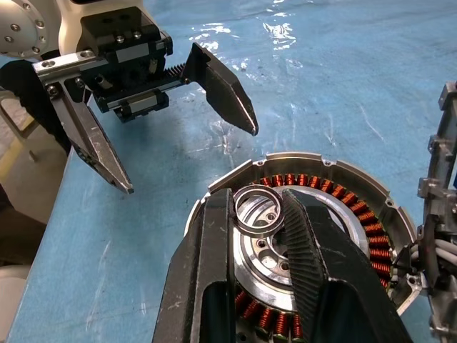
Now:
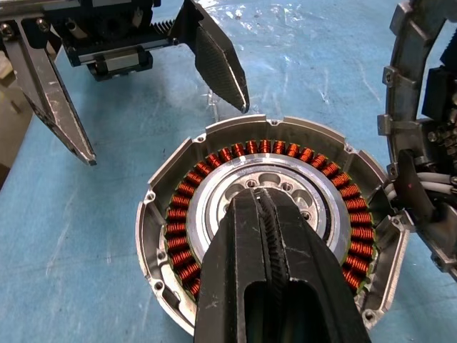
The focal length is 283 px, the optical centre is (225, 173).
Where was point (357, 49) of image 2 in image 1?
[356, 92]
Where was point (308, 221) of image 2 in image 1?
hidden
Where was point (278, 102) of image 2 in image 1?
[288, 148]
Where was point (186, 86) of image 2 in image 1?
[202, 138]
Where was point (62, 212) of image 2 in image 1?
[97, 266]
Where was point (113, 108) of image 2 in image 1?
[136, 163]
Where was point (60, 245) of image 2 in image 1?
[97, 299]
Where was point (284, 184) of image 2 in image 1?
hidden
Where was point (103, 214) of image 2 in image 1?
[136, 266]
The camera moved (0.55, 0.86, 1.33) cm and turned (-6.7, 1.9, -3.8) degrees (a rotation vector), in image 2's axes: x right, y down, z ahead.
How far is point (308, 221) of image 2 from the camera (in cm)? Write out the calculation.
Same point in image 1: hidden, so can't triangulate
Depth ≈ 10.5 cm
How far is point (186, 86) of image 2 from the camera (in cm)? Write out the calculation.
Same point in image 1: (202, 138)
Lens distortion: small
Without the rotation = (202, 138) rotated by (6.7, -1.9, 3.8) degrees = (195, 102)
Shift in y = 102 - 86 = 16 px
Pixels from centre = 102 - 173 = -71 px
Depth = (focal length * move down - pixels from centre * move ahead) / shift = (283 * 0.86 - (-71) * 1.33) / 16 = (243.38 - (-94.43)) / 16 = 337.81 / 16 = 21.1 cm
